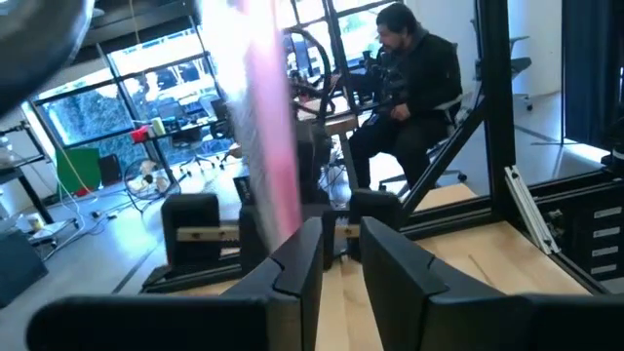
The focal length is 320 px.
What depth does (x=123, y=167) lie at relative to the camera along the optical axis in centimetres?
448.6

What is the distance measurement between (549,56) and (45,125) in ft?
20.666

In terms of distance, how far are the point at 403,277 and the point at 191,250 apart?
0.737 feet

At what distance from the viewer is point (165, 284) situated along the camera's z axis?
672mm

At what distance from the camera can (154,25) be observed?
4.142 m

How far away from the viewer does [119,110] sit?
14.334 feet

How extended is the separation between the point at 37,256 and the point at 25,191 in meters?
1.292

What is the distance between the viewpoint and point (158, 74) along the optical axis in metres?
4.283

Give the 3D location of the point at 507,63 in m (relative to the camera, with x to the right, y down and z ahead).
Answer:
(0.302, -0.179, 0.488)

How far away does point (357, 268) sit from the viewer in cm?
57.9

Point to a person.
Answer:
[409,68]

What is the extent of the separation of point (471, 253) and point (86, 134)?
207.26 inches

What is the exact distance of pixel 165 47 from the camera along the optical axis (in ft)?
13.790

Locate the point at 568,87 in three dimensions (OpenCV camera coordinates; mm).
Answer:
(2054, -736, 2518)

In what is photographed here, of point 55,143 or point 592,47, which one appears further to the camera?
point 55,143

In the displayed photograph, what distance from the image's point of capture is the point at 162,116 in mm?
4401

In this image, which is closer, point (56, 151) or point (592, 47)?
point (592, 47)

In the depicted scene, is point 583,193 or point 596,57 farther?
point 596,57
